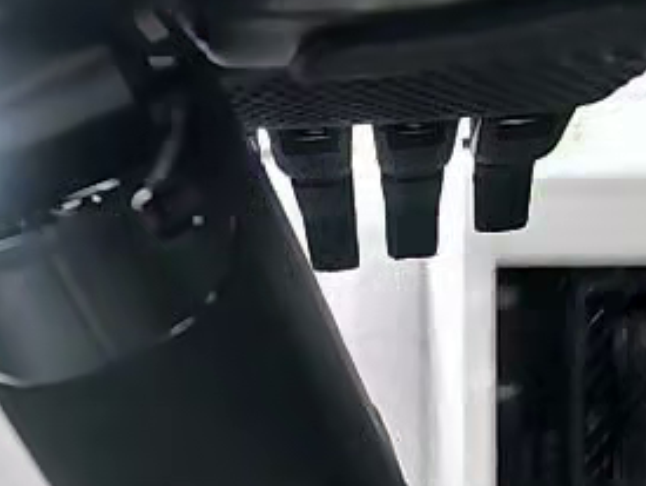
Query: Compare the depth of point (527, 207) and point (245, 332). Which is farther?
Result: Point (527, 207)
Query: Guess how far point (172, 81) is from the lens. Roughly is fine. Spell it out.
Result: Six centimetres
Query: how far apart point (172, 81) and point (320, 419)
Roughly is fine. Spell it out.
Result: Three centimetres
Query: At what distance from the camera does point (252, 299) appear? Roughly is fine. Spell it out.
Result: Six centimetres
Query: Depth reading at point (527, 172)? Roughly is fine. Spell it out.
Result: Fourteen centimetres
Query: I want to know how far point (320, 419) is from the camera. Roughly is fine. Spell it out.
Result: Seven centimetres
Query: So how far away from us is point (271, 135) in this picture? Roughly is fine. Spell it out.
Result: Thirteen centimetres
